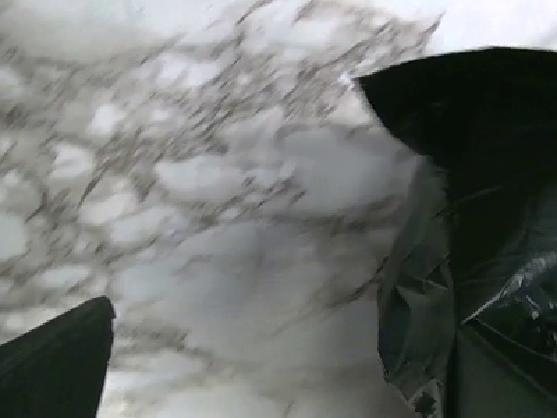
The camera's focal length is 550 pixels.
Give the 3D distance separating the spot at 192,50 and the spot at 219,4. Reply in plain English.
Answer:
I'd say 24 mm.
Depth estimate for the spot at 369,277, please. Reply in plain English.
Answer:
Depth: 270 mm.
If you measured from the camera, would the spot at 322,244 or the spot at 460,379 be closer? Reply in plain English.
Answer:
The spot at 460,379, I think.
